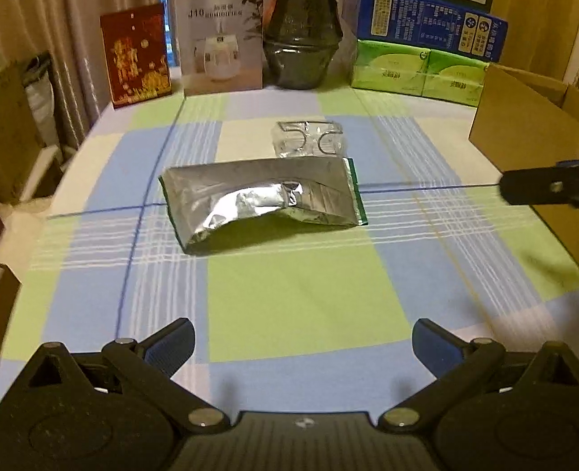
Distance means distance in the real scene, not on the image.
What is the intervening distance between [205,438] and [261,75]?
544 mm

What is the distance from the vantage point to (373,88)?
0.530 metres

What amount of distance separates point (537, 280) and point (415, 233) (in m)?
0.135

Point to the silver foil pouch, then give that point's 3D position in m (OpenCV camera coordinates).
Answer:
(262,199), at (-0.022, -0.029, 0.268)

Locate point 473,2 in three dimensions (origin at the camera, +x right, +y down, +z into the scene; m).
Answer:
(0.305, -0.398, 0.400)

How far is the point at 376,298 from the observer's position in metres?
0.248

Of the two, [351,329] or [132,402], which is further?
[351,329]

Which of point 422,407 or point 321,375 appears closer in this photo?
point 422,407

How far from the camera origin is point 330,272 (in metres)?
0.266

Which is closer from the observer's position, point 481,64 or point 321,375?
point 321,375

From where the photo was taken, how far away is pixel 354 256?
0.911ft

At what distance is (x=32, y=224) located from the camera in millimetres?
660

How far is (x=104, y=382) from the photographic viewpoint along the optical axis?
0.261 feet

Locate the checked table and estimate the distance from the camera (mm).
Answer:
(293, 305), 244 mm

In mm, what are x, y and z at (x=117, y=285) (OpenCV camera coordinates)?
(-144, 40, 250)

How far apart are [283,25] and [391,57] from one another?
187mm

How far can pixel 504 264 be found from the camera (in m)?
0.272

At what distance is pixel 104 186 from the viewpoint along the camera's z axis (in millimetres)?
340

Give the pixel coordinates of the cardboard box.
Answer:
(544, 134)

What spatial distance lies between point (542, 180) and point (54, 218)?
1.376 feet
